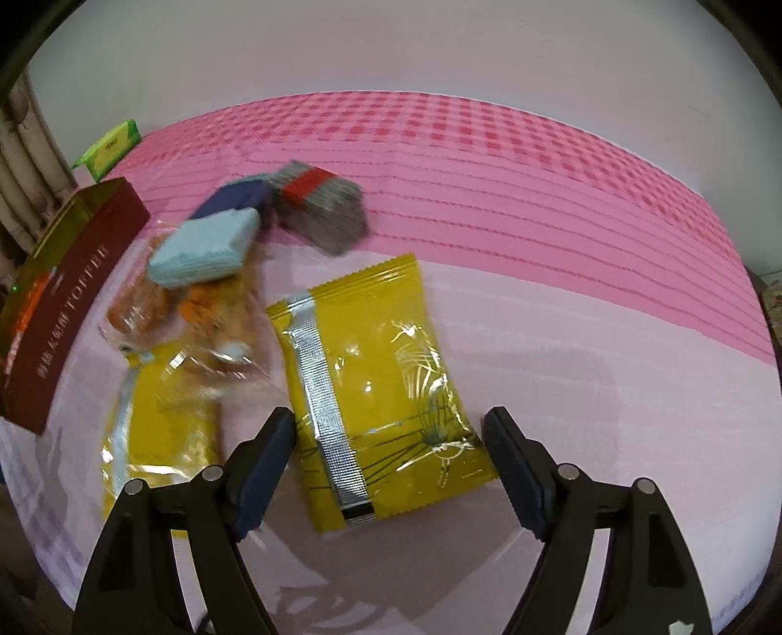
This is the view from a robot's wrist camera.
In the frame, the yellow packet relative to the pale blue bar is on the right.
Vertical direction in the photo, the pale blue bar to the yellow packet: down.
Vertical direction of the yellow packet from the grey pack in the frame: down
